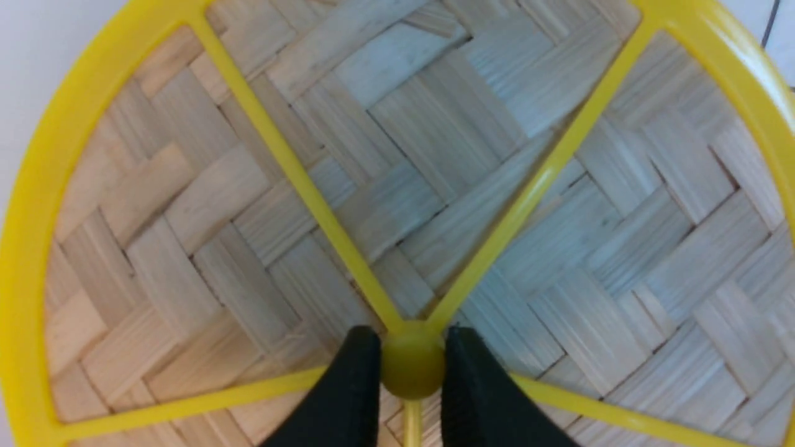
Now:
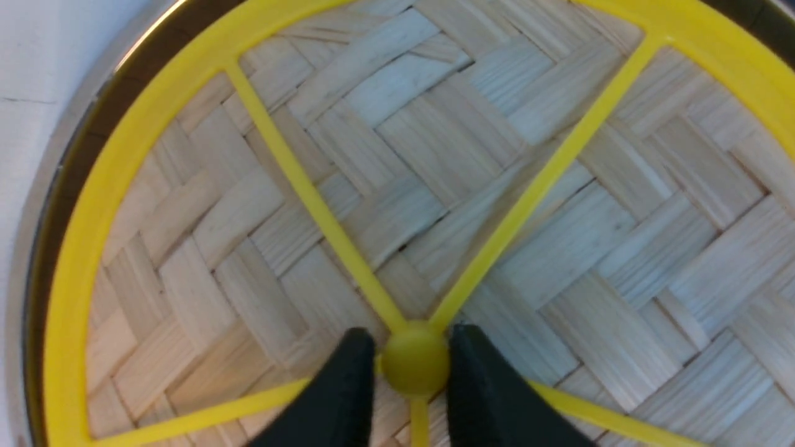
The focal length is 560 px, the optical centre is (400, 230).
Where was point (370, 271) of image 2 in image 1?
moved
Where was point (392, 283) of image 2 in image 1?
moved
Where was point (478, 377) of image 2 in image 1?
on the gripper
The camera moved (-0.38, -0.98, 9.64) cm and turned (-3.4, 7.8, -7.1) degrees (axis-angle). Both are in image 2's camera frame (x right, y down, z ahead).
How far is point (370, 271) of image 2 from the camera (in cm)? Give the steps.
In image 1: it moved, so can't triangulate
Depth by eye ≈ 11.5 cm
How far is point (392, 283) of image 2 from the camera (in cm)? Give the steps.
In image 1: it moved, so can't triangulate
Depth by eye ≈ 11.4 cm
